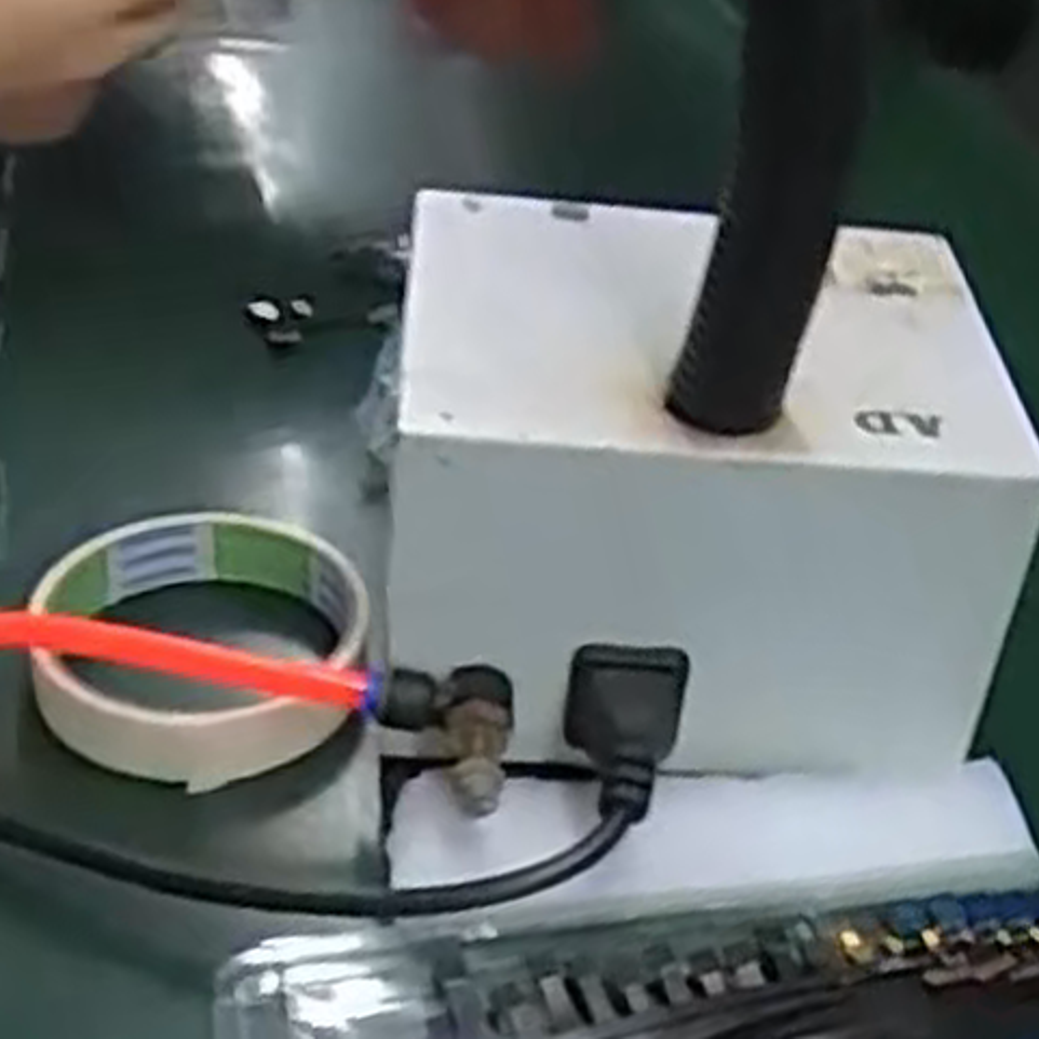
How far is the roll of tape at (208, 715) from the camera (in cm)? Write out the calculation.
Edges: (29, 652), (364, 652)
True size: about 8.8 cm
Apparent size = 364 - 29 = 335 px
Focal length: about 1660 px
Depth = focal length * true size / apparent size = 1660 * 8.8 / 335 = 43.6 cm
